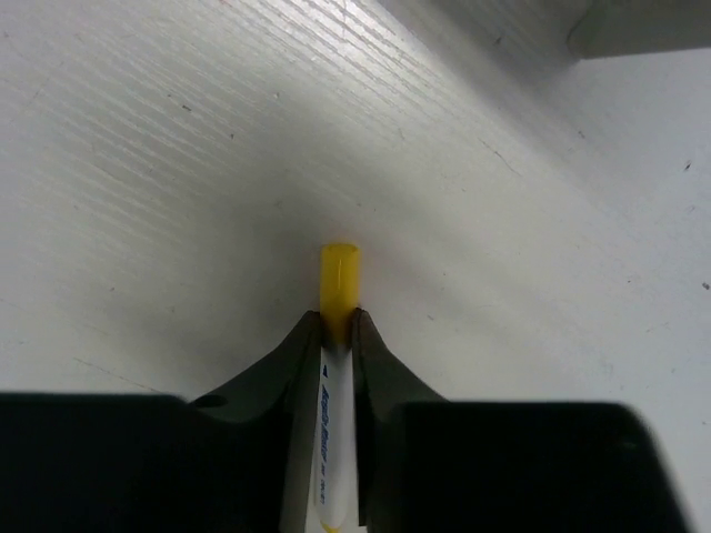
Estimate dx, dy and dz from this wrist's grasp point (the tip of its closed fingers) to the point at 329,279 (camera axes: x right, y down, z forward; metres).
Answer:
(-0.002, -0.015, -0.012)

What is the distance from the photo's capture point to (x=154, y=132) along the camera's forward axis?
120mm

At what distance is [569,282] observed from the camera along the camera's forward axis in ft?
0.519

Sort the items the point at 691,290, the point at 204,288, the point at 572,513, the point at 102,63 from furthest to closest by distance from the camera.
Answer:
the point at 691,290 → the point at 204,288 → the point at 102,63 → the point at 572,513

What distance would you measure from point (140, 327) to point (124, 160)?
54 millimetres

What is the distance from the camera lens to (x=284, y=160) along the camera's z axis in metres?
0.128

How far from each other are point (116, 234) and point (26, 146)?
32 mm

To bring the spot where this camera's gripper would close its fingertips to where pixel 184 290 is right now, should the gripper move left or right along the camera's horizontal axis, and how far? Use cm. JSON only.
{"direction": "left", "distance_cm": 4.9}

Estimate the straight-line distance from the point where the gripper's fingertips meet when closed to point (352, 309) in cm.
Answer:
0.9

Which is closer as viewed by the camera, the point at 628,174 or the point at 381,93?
the point at 381,93

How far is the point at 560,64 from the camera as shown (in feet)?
0.422

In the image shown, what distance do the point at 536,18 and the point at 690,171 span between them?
0.257 ft

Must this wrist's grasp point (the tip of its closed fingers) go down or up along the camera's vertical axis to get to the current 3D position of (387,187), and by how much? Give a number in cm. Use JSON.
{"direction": "up", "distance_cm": 4.3}

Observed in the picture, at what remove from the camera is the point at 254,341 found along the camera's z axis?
5.90 inches

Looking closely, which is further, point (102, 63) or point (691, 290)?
point (691, 290)

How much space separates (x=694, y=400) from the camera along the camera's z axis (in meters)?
0.192

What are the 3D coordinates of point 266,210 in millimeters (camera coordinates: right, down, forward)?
(-27, -19, 133)

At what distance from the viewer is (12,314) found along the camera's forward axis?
5.29 inches

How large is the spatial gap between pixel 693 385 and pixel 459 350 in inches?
4.47

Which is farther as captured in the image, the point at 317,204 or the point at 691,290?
the point at 691,290

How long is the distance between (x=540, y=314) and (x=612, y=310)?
0.099 feet

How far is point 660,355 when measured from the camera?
179 millimetres

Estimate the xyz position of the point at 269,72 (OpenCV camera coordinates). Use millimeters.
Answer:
(-24, -55, 119)

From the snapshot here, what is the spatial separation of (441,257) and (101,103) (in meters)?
0.110

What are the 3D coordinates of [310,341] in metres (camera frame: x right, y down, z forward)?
(-0.012, 0.018, 0.115)

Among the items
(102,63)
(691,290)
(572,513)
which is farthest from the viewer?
(691,290)

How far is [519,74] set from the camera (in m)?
0.128
